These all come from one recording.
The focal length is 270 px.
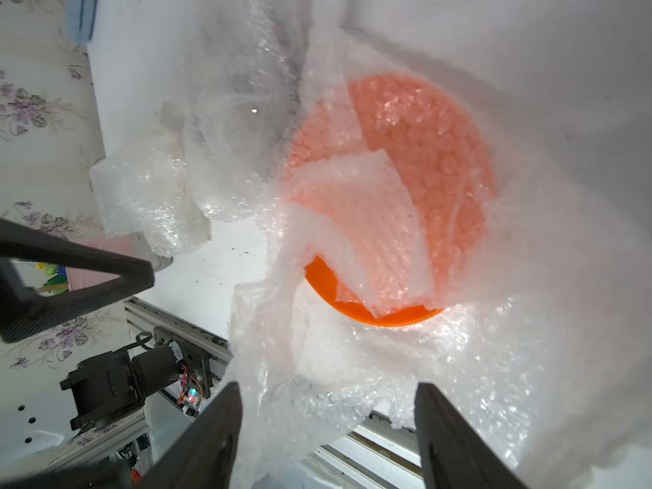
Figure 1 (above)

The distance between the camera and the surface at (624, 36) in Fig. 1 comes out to 115 mm.
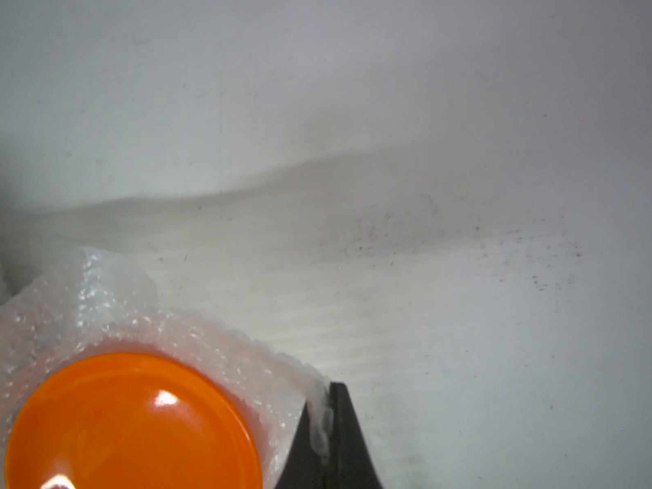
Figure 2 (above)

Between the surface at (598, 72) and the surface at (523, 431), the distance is 218 mm.
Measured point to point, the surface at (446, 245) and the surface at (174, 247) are 170 mm apart.
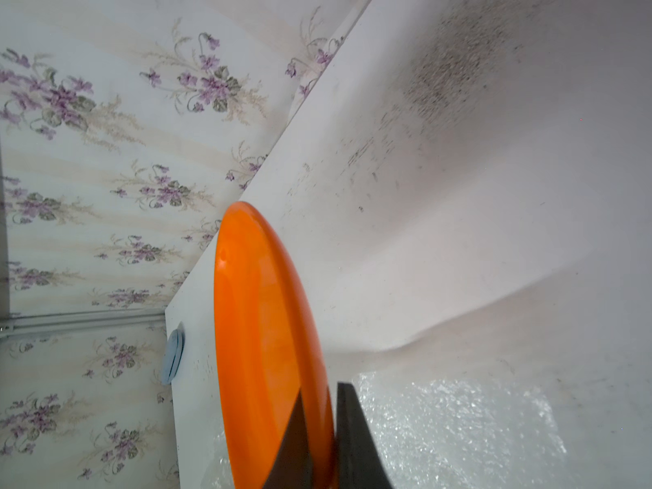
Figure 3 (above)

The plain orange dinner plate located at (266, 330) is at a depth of 161 mm.
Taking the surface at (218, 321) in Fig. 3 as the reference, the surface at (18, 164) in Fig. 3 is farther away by 211 mm.
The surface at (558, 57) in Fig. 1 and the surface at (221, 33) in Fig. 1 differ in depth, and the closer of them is the surface at (558, 57) in Fig. 1.
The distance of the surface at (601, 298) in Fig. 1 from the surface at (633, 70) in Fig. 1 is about 93 mm.
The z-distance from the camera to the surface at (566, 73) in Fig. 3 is 208 mm.
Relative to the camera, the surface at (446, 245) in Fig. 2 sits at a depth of 174 mm.
